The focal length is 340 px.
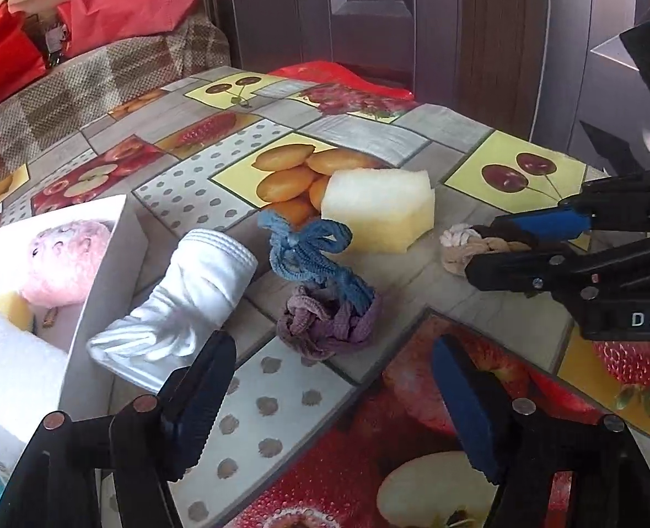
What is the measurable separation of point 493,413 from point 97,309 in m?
0.166

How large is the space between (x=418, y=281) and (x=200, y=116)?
13.50 inches

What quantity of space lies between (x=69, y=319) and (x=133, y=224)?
0.075 m

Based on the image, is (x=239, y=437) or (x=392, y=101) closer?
(x=239, y=437)

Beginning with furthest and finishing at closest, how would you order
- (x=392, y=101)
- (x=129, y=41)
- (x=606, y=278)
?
(x=129, y=41) → (x=392, y=101) → (x=606, y=278)

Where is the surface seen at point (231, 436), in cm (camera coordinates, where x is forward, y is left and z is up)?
(12.4, 3.9, -7.1)

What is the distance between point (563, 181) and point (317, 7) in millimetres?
692

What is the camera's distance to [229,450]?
0.120 metres

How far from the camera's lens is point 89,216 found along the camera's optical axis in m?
0.186

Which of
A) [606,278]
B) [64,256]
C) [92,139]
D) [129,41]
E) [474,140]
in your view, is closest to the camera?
[606,278]

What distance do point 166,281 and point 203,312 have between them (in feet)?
0.088

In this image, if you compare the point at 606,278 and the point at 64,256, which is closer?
the point at 606,278

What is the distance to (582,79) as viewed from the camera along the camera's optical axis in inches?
13.55

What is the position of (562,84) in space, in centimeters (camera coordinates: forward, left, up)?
(37.3, -36.4, 27.4)

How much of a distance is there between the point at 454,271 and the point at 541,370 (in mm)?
68

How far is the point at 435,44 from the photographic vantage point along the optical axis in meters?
0.492

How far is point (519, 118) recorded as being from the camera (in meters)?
0.364

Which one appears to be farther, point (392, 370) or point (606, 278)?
point (392, 370)

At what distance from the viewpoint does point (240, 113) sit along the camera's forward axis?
14.16 inches

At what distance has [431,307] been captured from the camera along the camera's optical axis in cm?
16.2

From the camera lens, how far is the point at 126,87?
0.506 meters

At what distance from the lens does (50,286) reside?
0.147 metres

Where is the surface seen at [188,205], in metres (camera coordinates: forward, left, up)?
(0.244, 0.105, 0.044)
